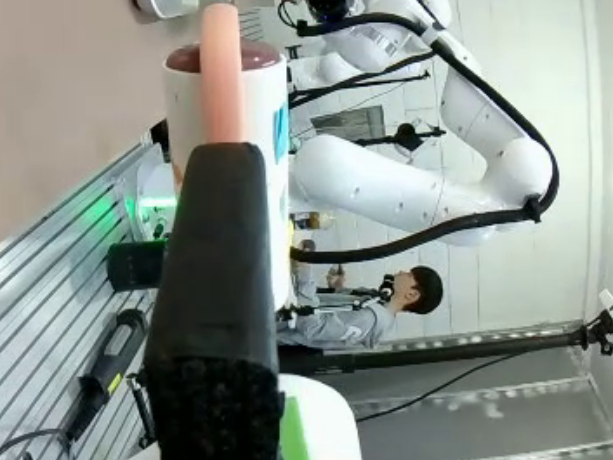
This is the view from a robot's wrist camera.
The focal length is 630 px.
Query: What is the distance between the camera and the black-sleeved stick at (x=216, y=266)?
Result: Roughly 0.10m from the viewpoint.
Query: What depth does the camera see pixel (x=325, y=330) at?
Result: It's 2.50m away.
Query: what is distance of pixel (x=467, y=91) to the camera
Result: Its depth is about 1.12m.
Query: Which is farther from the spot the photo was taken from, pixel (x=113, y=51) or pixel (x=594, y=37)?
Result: pixel (x=594, y=37)
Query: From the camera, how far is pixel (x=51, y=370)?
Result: Roughly 0.73m from the viewpoint.
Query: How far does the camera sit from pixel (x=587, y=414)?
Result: The camera is 3.64m from pixel (x=587, y=414).
